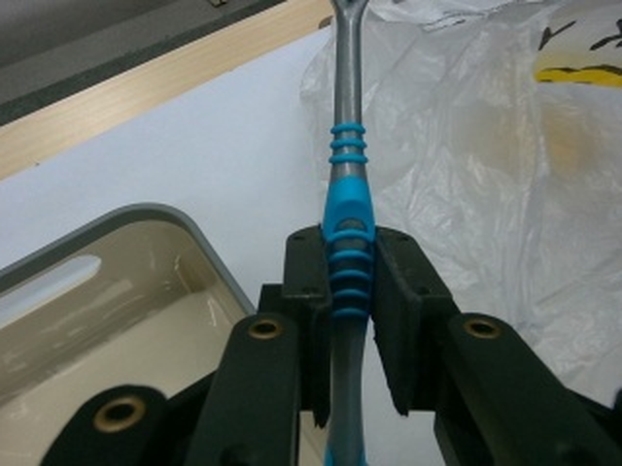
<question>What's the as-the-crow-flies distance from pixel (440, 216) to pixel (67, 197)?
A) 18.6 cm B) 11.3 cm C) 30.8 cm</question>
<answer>C</answer>
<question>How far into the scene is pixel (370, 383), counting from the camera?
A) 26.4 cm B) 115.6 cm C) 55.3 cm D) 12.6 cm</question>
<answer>A</answer>
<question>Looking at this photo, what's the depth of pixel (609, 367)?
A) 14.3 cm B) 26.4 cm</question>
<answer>B</answer>
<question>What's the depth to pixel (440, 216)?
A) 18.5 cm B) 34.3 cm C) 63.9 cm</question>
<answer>A</answer>
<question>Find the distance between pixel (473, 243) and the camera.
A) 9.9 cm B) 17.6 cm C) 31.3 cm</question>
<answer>B</answer>
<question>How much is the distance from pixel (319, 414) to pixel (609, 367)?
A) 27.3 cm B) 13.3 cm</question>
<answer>A</answer>
